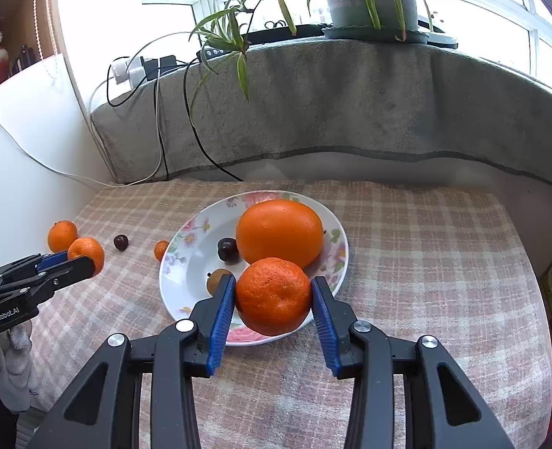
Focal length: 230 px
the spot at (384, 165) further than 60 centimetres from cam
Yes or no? no
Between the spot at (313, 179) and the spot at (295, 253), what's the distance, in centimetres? approximately 20.0 centimetres
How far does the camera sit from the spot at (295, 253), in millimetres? approximately 184 millimetres
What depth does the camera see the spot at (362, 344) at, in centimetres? approximately 6.9 centimetres
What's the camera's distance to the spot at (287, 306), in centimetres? approximately 10.4 centimetres
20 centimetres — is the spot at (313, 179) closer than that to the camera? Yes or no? no
